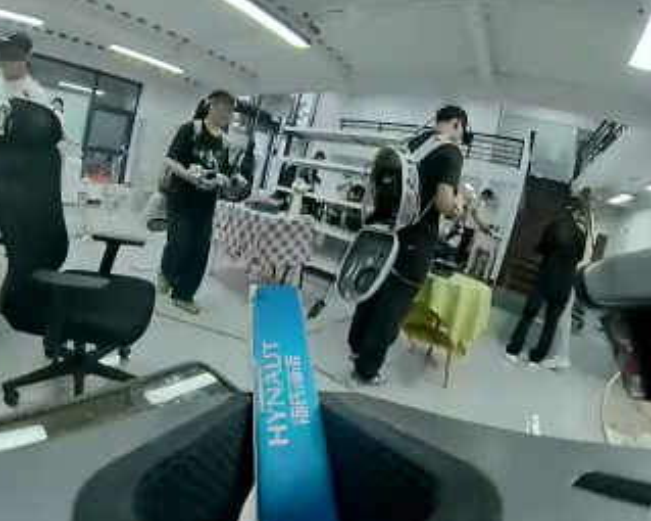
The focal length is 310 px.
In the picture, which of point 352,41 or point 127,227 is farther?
point 127,227

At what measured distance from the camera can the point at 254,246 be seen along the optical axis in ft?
8.038

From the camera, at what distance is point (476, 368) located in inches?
93.25

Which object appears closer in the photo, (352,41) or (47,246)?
(47,246)

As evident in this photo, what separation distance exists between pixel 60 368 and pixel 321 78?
4663mm

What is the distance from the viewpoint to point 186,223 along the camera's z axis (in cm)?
200.7

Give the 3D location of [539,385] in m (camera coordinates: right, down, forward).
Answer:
(1.805, 1.043, 2.284)

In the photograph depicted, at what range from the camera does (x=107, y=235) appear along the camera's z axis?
1171 mm

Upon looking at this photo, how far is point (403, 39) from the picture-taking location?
2.855 meters

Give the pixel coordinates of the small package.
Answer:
[294, 423]

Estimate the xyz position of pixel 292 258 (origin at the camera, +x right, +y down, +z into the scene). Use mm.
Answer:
(-292, -17, 2750)

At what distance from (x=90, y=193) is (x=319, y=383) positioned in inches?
211.08

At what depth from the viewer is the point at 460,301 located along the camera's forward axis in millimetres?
1773

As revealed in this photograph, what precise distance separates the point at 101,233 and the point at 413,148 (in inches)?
64.49

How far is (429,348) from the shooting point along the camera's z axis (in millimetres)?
2518

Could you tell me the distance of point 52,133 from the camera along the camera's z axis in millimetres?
858

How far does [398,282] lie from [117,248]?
55.49 inches

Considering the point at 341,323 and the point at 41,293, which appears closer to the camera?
the point at 41,293
